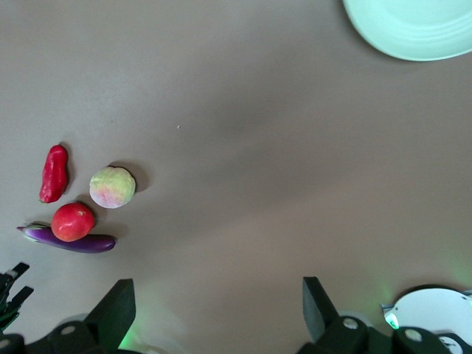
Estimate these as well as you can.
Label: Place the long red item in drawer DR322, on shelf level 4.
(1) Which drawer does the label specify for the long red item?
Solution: The label specifies drawer DR322.
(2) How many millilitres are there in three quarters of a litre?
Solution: There are 750 millilitres in three quarters of a litre.
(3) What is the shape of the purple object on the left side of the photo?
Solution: Long, slender and slightly curved
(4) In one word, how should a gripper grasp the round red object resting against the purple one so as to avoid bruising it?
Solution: Gently
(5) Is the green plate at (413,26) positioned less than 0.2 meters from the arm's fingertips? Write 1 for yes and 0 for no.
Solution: 0
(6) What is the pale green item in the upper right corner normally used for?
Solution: Serving or holding food
